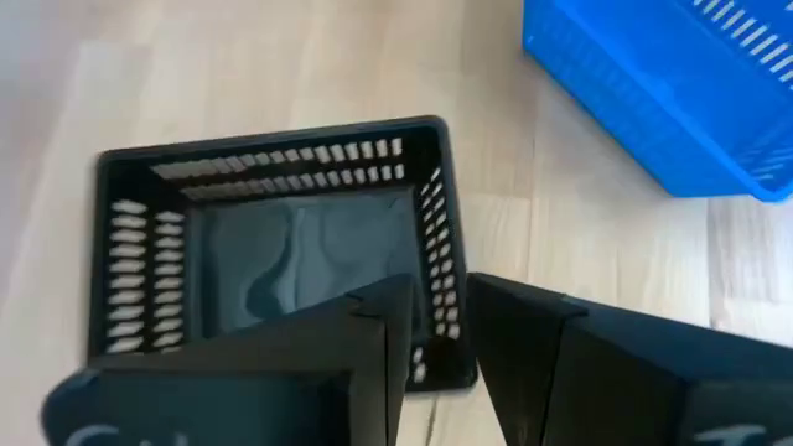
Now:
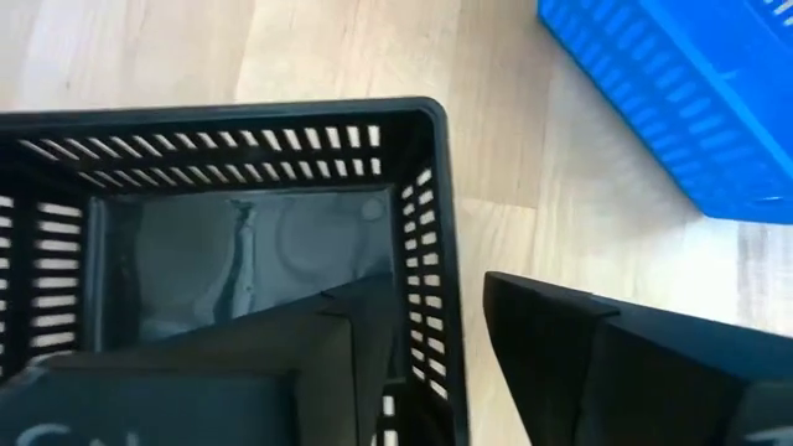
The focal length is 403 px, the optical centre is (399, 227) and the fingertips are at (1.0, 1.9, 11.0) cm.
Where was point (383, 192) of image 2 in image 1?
[407, 192]
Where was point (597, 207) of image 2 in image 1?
[583, 196]
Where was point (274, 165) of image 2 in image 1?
[320, 175]
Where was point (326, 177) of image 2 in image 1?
[361, 182]
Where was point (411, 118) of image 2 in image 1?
[424, 132]
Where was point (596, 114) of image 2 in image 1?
[577, 120]
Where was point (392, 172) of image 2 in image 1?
[412, 175]
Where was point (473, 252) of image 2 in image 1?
[481, 237]
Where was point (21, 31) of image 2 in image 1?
[138, 91]
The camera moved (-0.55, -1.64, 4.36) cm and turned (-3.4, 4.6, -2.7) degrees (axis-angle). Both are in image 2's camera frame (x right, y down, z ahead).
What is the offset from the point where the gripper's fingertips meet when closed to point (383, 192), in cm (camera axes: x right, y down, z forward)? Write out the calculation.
Same point in image 1: (407, 192)
Lens distortion: small
Corrected for the turn = (407, 192) rotated by (3.4, -4.6, 2.7) degrees = (377, 167)
Shift in y = 167 - 192 = -25 px
Pixels from centre = 167 - 227 = -60 px
Depth = (focal length * move down - pixels from centre * move ahead) / shift = (403 * (-1.64) - (-60) * 4.36) / (-25) = (-660.92 - (-261.6)) / (-25) = -399.32 / (-25) = 16.0 cm
Right of the camera = (x - centre x) * depth / focal length = (383 - 399) * 16.0 / 403 = -0.6 cm
Down from the camera = (y - centre y) * depth / focal length = (192 - 227) * 16.0 / 403 = -1.4 cm
Offset = (right, down, depth) - fingertips = (-0.6, -1.4, 16.0) - (1.0, 1.9, 11.0) = (-1.6, -3.3, 5.0) cm
Between the fingers? no
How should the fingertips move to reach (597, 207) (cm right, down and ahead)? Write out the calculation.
Same point in image 1: (583, 196)
Lens distortion: small
Corrected for the turn = (583, 196) rotated by (3.4, -4.6, 2.7) degrees = (548, 181)
Shift in x = 548 - 597 = -49 px
Pixels from centre = 548 - 399 = 149 px
Depth = (focal length * move right - pixels from centre * move ahead) / shift = (403 * (-0.55) - 149 * 4.36) / (-49) = (-221.65 - 649.64) / (-49) = -871.29 / (-49) = 17.8 cm
Right of the camera = (x - centre x) * depth / focal length = (597 - 399) * 17.8 / 403 = 8.7 cm
Down from the camera = (y - centre y) * depth / focal length = (207 - 227) * 17.8 / 403 = -0.9 cm
Offset = (right, down, depth) - fingertips = (8.7, -0.9, 17.8) - (1.0, 1.9, 11.0) = (7.7, -2.8, 6.8) cm
Between the fingers? no
